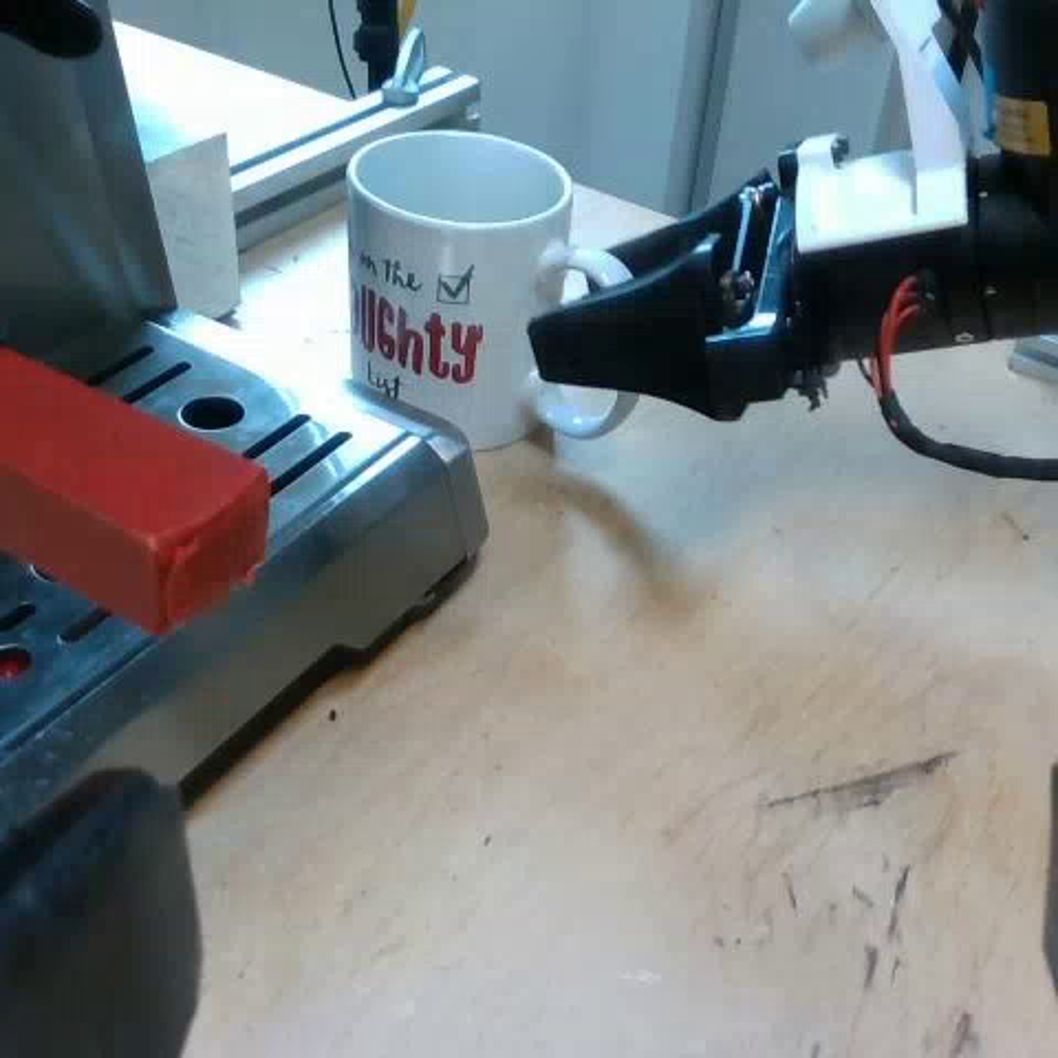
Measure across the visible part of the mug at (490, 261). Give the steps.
Real size ≈ 11.8 cm
Edge pixels: (487, 136), (495, 447)
Size in the image = √((495 - 487)² + (447 - 136)²) = 311 px
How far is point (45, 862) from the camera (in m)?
0.097
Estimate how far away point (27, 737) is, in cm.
31.0
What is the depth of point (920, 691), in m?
0.437
